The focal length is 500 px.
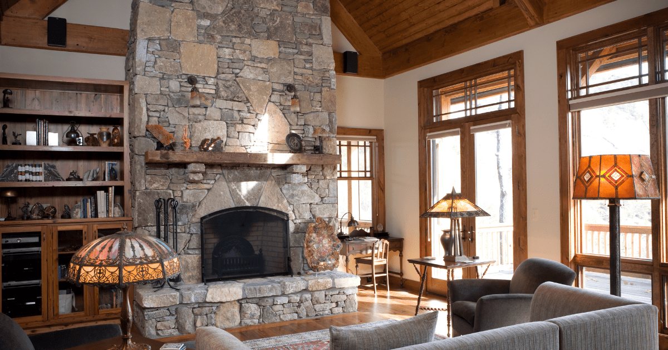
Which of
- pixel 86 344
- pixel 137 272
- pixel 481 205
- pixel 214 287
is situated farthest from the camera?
pixel 481 205

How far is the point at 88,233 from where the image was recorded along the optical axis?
17.6ft

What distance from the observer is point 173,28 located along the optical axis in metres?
5.37

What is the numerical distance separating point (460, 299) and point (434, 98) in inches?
132

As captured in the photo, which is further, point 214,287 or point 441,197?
point 441,197

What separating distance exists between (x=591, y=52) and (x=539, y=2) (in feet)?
2.59

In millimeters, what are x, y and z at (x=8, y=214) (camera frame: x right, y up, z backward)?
(-3495, -428, -5352)

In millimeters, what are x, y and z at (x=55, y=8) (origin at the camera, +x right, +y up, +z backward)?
(-3168, 1893, -5676)

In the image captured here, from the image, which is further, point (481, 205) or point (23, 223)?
point (481, 205)

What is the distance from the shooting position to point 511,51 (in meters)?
5.70

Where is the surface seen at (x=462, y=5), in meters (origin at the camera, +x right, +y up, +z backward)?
(1.56, 2.06, -6.05)

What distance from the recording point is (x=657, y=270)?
432 centimetres

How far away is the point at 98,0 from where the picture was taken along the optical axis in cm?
589

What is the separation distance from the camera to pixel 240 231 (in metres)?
5.65

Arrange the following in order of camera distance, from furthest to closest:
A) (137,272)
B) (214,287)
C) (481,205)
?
(481,205), (214,287), (137,272)

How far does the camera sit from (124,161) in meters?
5.55

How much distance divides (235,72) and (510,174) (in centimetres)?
338

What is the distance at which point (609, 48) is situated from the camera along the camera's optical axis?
15.4ft

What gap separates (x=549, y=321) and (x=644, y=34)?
339 cm

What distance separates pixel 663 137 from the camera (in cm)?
427

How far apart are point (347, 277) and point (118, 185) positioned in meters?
2.78

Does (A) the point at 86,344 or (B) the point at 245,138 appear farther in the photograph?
(B) the point at 245,138

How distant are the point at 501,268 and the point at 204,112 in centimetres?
384
